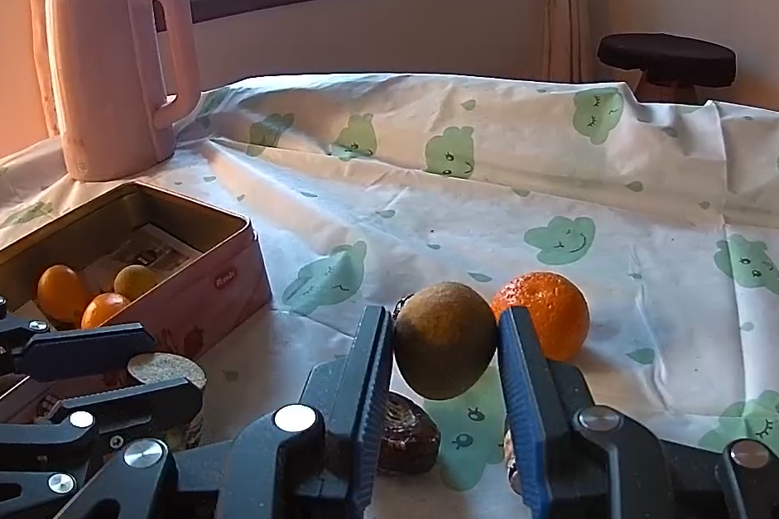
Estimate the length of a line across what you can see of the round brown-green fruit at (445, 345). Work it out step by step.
True span: about 2.8 cm
Edge pixels: (445, 282), (445, 399)
Span in the image = 399 - 282 = 117 px
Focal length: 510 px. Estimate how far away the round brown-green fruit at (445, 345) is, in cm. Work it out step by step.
Depth = focal length * true span / span in the image = 510 * 2.8 / 117 = 12.2 cm
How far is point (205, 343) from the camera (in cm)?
23.4
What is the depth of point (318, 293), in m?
0.276
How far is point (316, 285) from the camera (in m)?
0.283
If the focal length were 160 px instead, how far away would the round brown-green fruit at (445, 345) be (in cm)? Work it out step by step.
Depth = focal length * true span / span in the image = 160 * 2.8 / 117 = 3.8 cm
